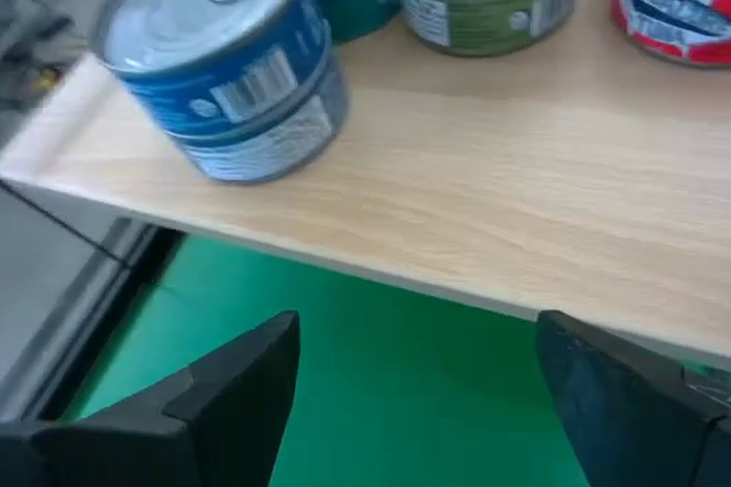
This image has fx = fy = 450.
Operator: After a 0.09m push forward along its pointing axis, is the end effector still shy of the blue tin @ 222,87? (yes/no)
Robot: No.
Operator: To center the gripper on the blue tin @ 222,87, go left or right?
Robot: Left.
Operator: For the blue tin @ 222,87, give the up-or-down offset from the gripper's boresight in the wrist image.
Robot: Up: 0.056m.
